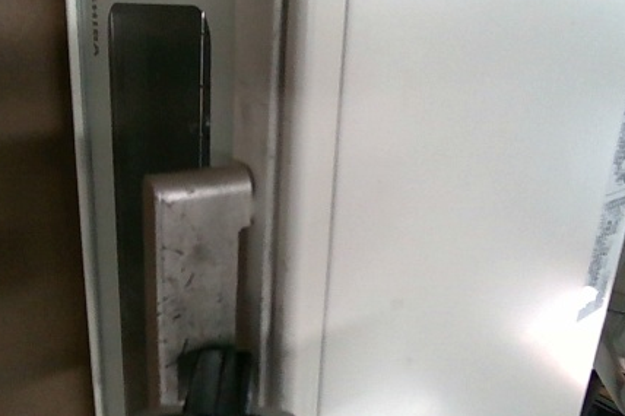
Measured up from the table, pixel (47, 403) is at 0.0 cm.
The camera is 30.7 cm above the table.
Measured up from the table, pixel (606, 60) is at 20.8 cm.
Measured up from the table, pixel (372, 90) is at 20.7 cm.
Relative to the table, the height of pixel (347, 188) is 20.7 cm.
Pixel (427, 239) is 20.7 cm above the table.
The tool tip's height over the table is 19.4 cm.
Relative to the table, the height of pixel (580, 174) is 20.7 cm.
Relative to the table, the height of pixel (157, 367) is 18.7 cm.
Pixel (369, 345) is 20.7 cm above the table.
